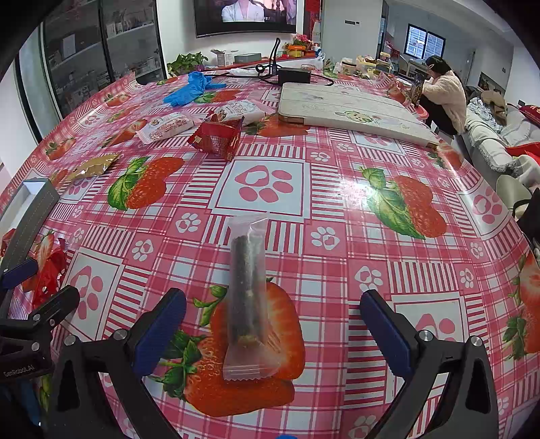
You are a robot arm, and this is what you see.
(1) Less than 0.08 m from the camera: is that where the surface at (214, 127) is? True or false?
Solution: False
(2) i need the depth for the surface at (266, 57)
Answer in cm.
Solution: Roughly 205.9 cm
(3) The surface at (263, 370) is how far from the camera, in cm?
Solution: Roughly 8.5 cm
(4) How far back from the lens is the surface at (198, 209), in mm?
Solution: Roughly 152 mm
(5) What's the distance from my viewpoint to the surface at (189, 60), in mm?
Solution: Roughly 1373 mm
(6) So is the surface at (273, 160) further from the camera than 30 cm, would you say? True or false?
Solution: False
